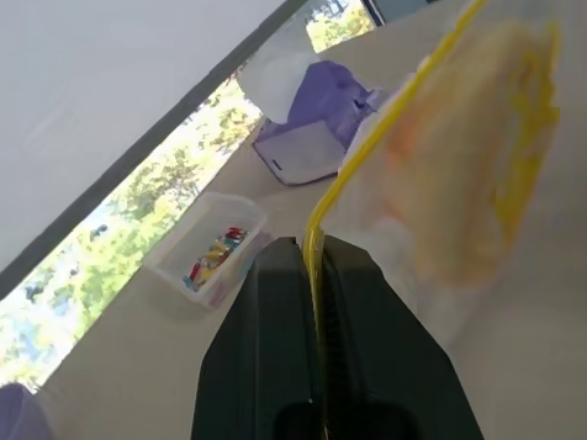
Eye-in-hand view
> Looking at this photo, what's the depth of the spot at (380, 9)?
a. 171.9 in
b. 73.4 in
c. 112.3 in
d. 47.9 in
d.
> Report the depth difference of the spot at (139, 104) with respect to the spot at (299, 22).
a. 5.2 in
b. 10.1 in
b.
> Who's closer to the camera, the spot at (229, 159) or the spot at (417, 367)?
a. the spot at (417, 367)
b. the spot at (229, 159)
a.
